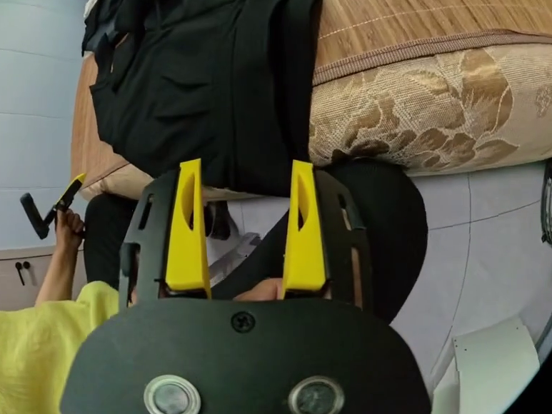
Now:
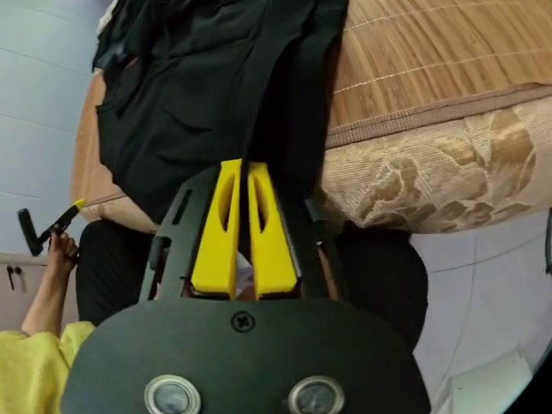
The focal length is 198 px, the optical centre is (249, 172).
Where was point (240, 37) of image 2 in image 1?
[229, 1]
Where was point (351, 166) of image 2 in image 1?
[334, 99]
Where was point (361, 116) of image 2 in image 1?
[340, 56]
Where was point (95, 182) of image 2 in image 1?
[95, 160]
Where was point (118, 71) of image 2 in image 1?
[110, 50]
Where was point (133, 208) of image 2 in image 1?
[137, 173]
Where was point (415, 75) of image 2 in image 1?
[387, 21]
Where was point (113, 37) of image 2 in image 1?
[102, 18]
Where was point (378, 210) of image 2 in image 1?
[361, 137]
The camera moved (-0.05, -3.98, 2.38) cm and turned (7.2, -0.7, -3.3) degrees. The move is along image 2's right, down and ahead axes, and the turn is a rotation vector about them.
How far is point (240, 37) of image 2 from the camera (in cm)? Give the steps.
Same point in image 1: (229, 1)
Lens distortion: too large to triangulate
Estimated depth ≈ 26.3 cm
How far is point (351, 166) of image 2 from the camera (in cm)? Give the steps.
Same point in image 1: (334, 99)
Lens distortion: too large to triangulate
Estimated depth ≈ 16.9 cm
